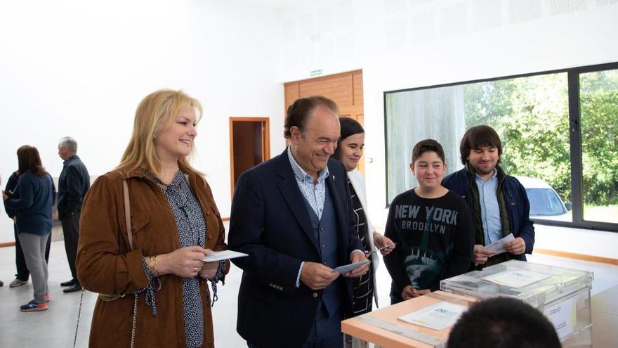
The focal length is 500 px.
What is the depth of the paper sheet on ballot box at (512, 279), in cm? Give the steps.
Edge pixels: (483, 277), (549, 277)
True size: about 23.6 cm
Apparent size = 549 - 483 = 66 px
Depth = focal length * true size / apparent size = 500 * 23.6 / 66 = 178.8 cm
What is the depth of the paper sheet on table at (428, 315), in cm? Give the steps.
Edge pixels: (398, 318), (467, 307)
True size: about 20.8 cm
Apparent size = sqrt((467 - 398)^2 + (318 - 307)^2) = 70 px
Depth = focal length * true size / apparent size = 500 * 20.8 / 70 = 148.6 cm
